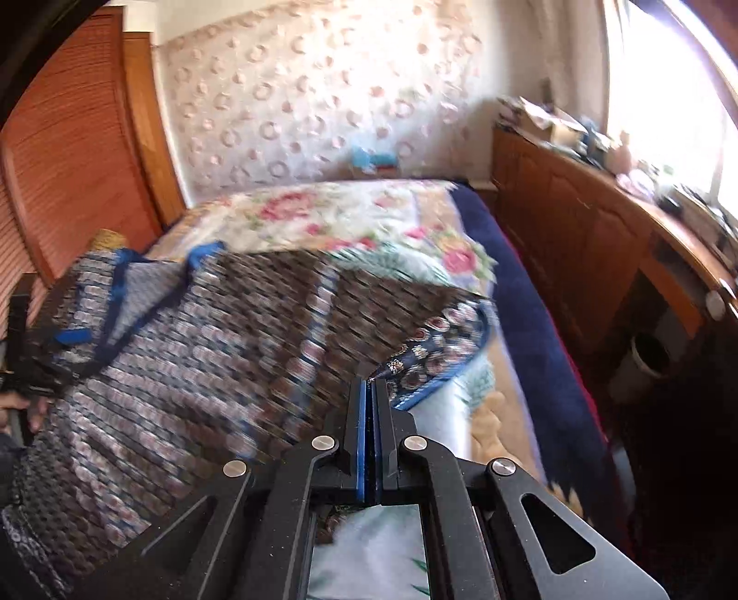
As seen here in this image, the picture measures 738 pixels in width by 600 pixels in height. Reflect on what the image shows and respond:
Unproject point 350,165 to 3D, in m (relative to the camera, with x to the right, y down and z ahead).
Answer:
(-0.115, -1.023, 1.771)

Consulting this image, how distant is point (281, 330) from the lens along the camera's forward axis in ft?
0.778

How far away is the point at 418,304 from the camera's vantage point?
0.753 ft

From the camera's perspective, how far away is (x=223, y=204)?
122.6 cm

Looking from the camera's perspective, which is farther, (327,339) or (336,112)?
(336,112)

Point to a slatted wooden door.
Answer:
(68,162)

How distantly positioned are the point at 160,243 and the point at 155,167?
3.533ft

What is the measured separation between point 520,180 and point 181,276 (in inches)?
66.39

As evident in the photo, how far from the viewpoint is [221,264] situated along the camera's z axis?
11.81 inches

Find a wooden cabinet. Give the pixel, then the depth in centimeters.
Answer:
(577, 240), 94.4 centimeters

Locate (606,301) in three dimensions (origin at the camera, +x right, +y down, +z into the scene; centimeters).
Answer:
(90.8, -5.2, 80.5)

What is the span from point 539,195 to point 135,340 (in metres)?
1.613

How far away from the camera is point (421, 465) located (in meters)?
0.068

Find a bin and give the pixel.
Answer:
[650, 356]

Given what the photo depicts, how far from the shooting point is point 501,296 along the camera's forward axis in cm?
67.0

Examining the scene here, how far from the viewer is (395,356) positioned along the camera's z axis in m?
0.197

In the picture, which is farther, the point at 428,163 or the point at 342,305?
the point at 428,163

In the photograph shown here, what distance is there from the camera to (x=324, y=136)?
1.649 meters

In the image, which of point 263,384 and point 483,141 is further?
point 483,141

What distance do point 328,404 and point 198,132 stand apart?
2293 millimetres
